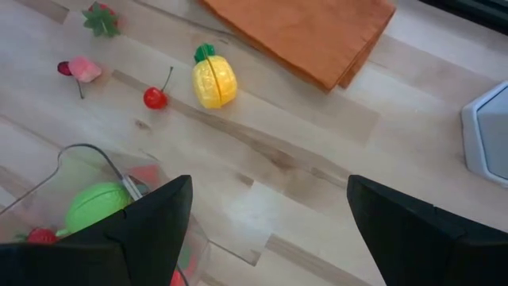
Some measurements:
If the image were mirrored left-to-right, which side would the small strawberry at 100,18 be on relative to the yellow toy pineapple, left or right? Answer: right
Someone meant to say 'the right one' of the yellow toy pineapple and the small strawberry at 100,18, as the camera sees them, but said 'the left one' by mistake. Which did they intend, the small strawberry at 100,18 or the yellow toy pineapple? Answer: the yellow toy pineapple
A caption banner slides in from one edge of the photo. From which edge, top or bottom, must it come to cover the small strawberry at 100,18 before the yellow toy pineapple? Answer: top
